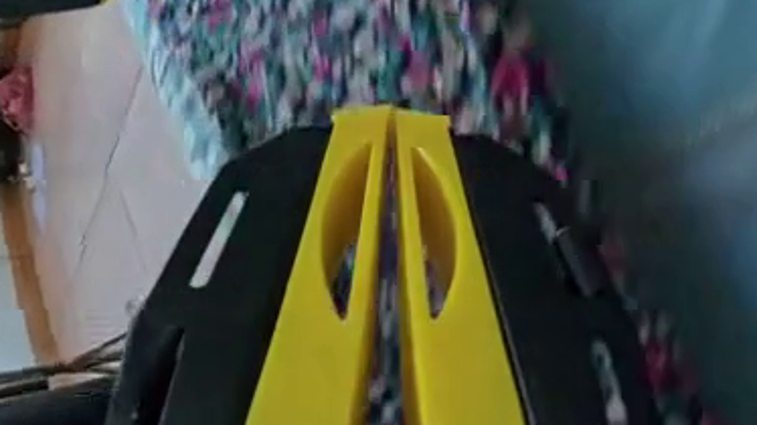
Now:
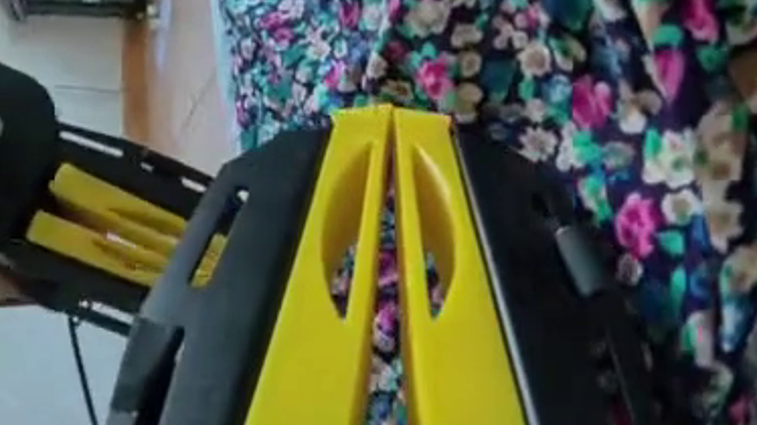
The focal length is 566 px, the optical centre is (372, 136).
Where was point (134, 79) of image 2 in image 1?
[17, 241]
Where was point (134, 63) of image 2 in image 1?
[14, 226]
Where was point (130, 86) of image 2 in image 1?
[14, 248]
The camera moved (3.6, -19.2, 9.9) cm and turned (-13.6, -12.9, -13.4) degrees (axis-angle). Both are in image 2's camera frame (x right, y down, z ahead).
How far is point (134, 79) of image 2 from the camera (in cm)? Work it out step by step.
Match in image 1: (17, 241)
Lens distortion: too large to triangulate
Depth by eye ≈ 299.6 cm
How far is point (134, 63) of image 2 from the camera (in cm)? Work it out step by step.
Match in image 1: (14, 226)
Lens distortion: too large to triangulate
Depth by eye ≈ 302.0 cm
